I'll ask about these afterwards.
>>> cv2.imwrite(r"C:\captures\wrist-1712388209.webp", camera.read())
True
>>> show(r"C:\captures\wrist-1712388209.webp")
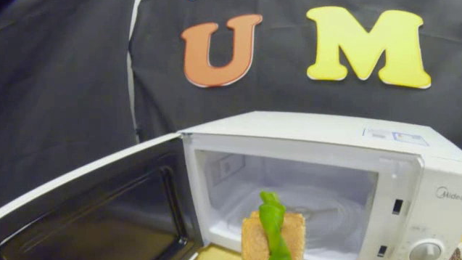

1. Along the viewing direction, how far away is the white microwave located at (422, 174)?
About 16.5 centimetres
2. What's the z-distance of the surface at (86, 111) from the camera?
About 82.2 centimetres
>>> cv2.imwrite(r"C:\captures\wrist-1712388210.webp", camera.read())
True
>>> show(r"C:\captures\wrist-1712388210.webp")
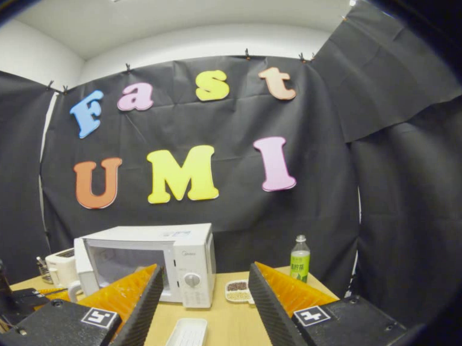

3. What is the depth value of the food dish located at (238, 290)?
About 53.2 centimetres
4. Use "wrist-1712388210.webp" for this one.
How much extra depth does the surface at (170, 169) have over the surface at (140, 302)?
About 83.6 centimetres
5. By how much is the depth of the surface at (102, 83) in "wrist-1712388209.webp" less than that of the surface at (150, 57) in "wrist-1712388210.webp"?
26.2 centimetres
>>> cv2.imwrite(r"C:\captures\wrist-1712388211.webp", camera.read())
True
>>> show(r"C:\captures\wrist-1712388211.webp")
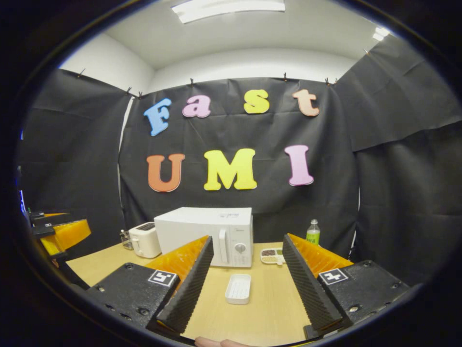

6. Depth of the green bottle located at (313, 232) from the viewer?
About 55.7 centimetres
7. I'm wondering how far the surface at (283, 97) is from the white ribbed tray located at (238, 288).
About 134.6 centimetres
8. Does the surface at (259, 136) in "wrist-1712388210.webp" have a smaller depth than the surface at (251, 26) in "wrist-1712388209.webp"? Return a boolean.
False
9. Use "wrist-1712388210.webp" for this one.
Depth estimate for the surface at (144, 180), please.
About 88.3 centimetres
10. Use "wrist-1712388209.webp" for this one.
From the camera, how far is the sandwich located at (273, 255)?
About 10.2 centimetres
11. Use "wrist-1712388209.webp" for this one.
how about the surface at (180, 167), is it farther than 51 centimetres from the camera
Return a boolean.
False
